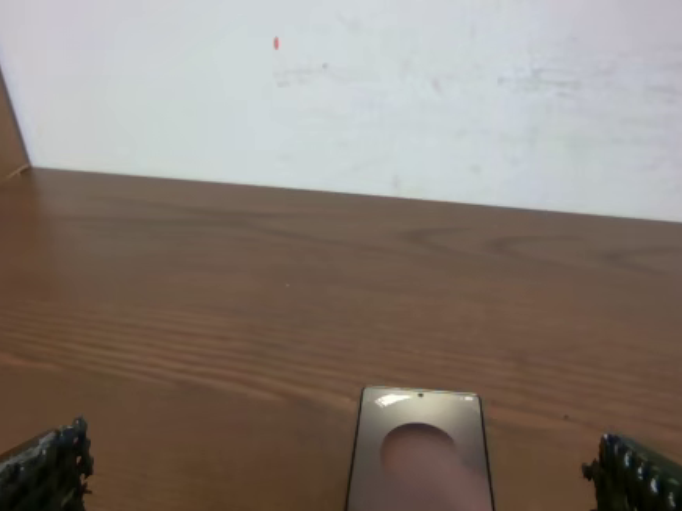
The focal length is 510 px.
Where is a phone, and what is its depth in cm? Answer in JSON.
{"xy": [418, 510], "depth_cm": 27.0}
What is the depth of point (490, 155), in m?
0.592
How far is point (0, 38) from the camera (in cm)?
59.6
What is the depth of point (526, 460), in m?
0.300
